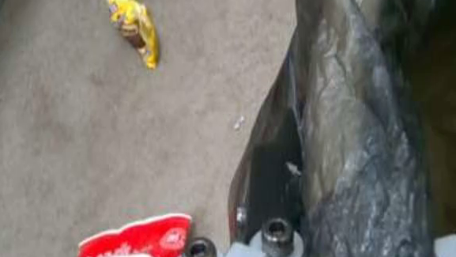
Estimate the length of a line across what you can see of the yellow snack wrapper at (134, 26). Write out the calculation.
Actual size ≈ 6.7 cm
Endpoints: (122, 36), (149, 16)
Size in the image = √((149 − 122)² + (36 − 16)²) = 34 px
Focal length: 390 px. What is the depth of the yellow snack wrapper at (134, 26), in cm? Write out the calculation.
Distance from the camera = focal length × actual size / size in the image = 390 × 6.7 / 34 = 76.9 cm
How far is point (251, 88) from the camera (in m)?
0.73
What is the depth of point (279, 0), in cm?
84.5
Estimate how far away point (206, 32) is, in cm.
81.6
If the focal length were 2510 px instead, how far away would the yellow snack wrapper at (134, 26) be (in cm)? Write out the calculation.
Distance from the camera = focal length × actual size / size in the image = 2510 × 6.7 / 34 = 494.6 cm
